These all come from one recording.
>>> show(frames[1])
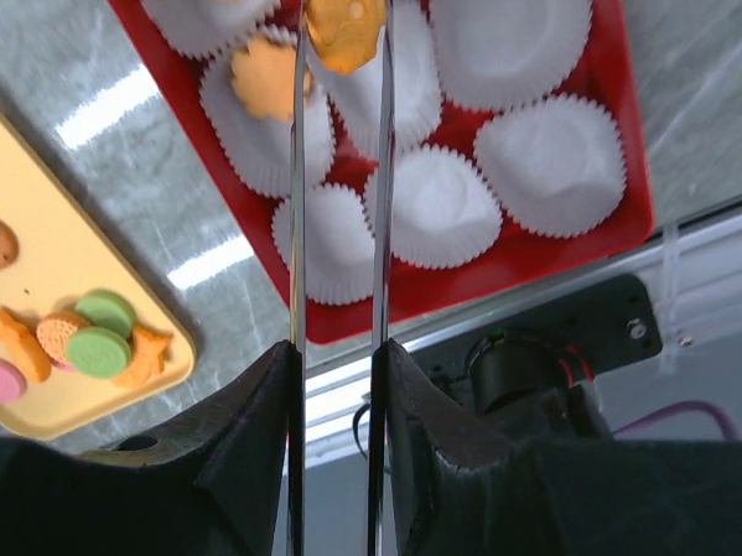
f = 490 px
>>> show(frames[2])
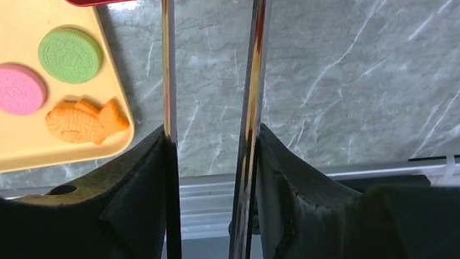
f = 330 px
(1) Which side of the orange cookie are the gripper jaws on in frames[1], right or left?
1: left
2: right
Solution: 2
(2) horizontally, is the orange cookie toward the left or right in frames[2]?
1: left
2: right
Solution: 1
